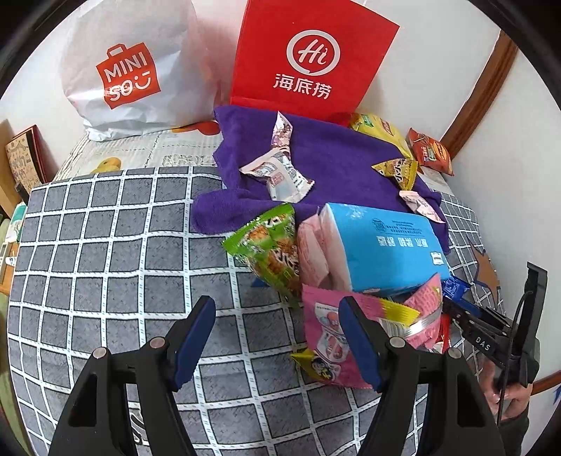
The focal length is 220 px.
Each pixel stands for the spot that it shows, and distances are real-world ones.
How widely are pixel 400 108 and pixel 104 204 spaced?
667 mm

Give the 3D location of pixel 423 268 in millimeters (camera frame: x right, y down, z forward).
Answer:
(146, 25, 178)

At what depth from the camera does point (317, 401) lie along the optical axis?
0.144 m

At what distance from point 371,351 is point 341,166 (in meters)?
0.309

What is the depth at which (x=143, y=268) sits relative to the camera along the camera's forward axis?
0.168 metres

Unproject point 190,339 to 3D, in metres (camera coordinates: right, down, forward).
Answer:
(-0.035, 0.039, 0.077)

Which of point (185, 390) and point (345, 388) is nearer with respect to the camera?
point (185, 390)

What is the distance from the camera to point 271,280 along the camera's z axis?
16.0 cm

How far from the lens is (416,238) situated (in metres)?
0.194

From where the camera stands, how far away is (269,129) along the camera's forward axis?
0.978 feet

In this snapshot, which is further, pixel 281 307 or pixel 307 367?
pixel 281 307

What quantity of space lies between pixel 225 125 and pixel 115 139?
0.194 m

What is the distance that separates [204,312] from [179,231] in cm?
12.6

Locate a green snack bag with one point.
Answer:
(274,249)

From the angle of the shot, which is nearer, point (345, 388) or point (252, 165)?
point (345, 388)

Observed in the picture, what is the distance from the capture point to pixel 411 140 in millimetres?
474

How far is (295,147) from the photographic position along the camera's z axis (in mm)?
312

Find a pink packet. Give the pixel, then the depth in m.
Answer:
(325, 336), 0.131 m

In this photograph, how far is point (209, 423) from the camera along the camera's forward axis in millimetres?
114
